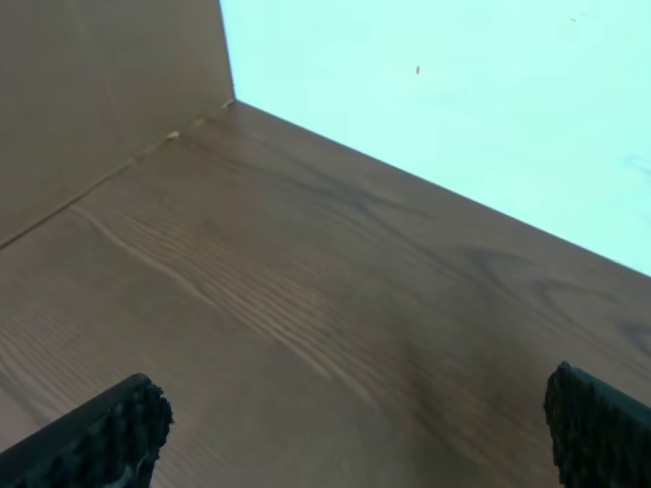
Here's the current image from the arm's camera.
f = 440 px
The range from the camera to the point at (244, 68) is 76.5 cm.
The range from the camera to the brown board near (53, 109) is 57.1 cm.
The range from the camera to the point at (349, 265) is 57.3 cm.
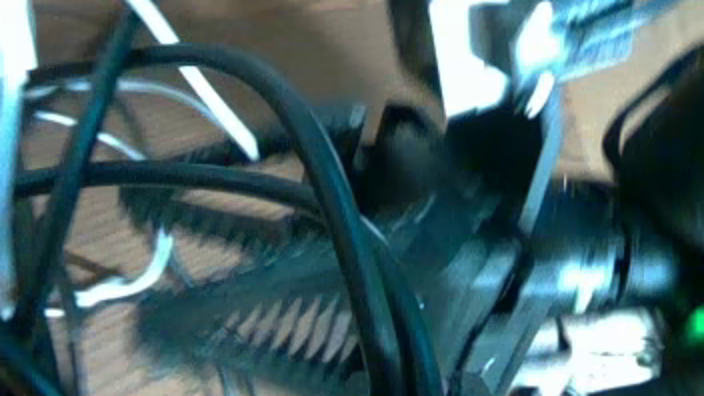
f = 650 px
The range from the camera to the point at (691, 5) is 74.2 cm.
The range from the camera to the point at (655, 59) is 78.6 cm.
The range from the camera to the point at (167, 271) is 34.8 cm.
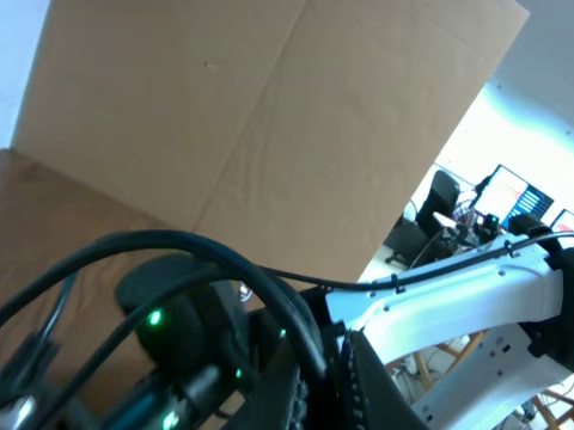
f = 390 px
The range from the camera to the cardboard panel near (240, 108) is 81.8 cm.
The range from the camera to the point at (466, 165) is 356.7 cm.
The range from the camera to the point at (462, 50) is 73.9 cm.
